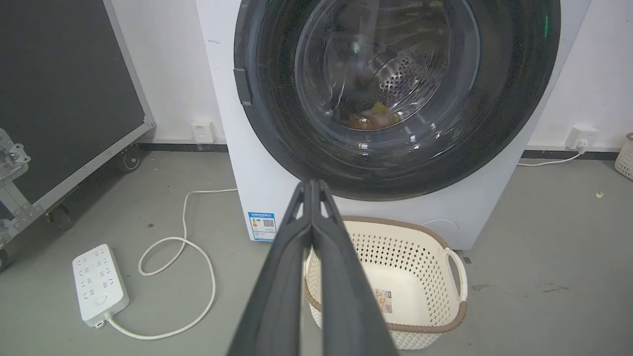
Q: Please report the distance between the lens and the spot at column 207, row 230.
A: Approximately 0.776 meters
Q: If you measured from the camera, would the spot at column 492, row 196 or the spot at column 510, row 253 be closer?
A: The spot at column 492, row 196
Q: Is the spot at column 231, row 318 less than 1 meter out from the lens? Write 1 for yes and 0 for no.
A: 1
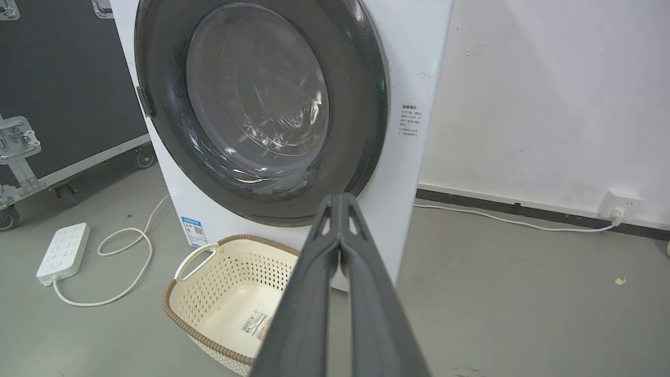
Q: Please report the distance between the lens and the spot at column 289, row 20.
A: Approximately 0.365 meters
Q: If you measured from the camera, would the spot at column 304, row 202 or the spot at column 296, row 36 be closer?
A: The spot at column 296, row 36
Q: Is the spot at column 620, row 134 less than 0.4 meters out from the lens? Write 1 for yes and 0 for no.
A: 0
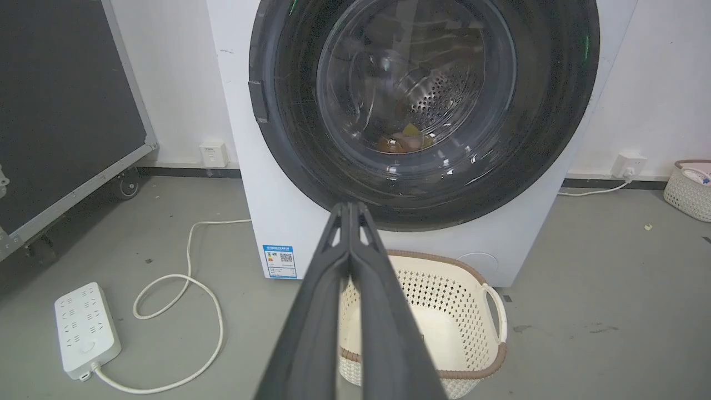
Q: Please report the distance between the lens and the spot at column 624, row 146.
A: Approximately 1.020 meters
Q: If you measured from the camera, would the spot at column 316, row 221 or the spot at column 99, row 181 be closer?
A: The spot at column 316, row 221
Q: Is the spot at column 619, row 354 less than 1.2 meters out from the lens? Write 1 for yes and 0 for no.
A: 1
